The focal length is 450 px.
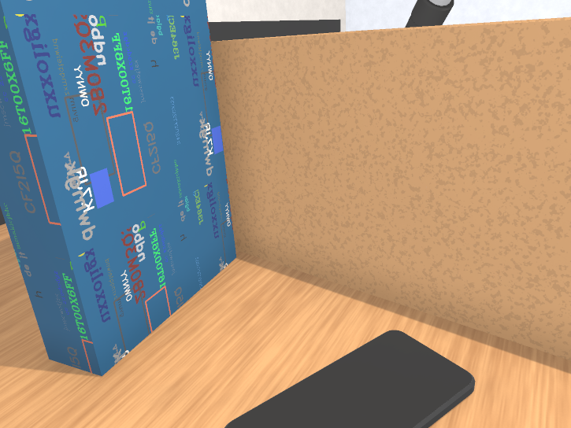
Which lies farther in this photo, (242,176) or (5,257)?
(5,257)

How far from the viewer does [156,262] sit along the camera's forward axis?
37.0 cm

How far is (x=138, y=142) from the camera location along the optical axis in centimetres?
33.7

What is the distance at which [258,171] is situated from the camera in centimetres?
44.3

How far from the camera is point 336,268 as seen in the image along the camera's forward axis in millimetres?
420

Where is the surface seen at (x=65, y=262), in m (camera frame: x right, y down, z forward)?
(-0.143, 0.032, 0.296)

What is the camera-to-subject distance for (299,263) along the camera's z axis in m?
0.449

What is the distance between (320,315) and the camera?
1.247 feet

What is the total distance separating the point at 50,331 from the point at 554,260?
0.357 metres

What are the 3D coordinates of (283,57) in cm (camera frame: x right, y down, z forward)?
(-0.2, -13.2, 37.9)

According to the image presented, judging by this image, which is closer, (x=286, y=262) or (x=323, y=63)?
(x=323, y=63)

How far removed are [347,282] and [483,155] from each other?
0.172 metres

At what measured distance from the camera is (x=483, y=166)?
0.304 metres

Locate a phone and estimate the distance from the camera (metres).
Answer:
(360, 399), 0.281 metres

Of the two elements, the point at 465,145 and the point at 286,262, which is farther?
the point at 286,262

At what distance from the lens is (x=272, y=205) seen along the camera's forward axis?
44.7 centimetres

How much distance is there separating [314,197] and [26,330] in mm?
274

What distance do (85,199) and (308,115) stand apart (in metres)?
0.188
